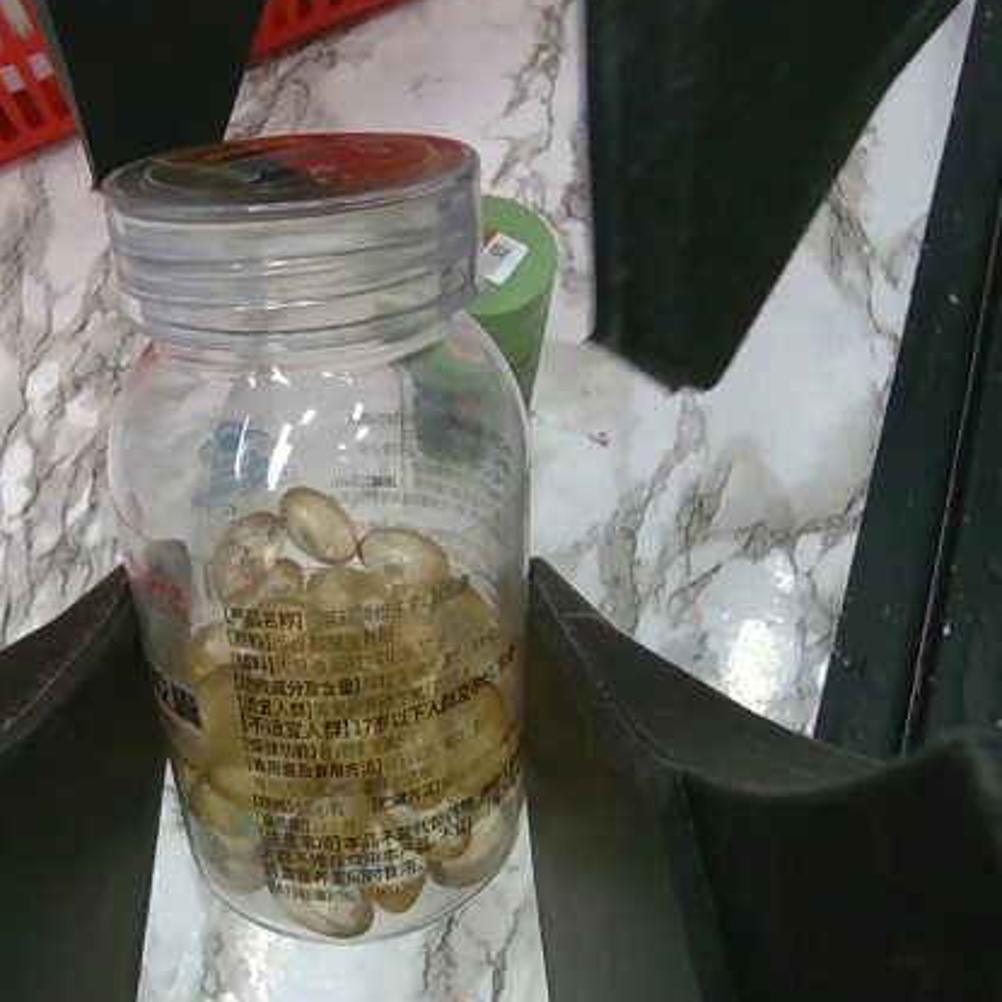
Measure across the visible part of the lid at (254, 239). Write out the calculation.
Actual size ≈ 3.6 cm
Edges: (114, 245), (478, 232)
Size in the image = sqrt((478 - 114)^2 + (245 - 232)^2) = 364 px
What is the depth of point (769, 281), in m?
0.075
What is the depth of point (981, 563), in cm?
37.0
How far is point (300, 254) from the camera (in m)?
0.085
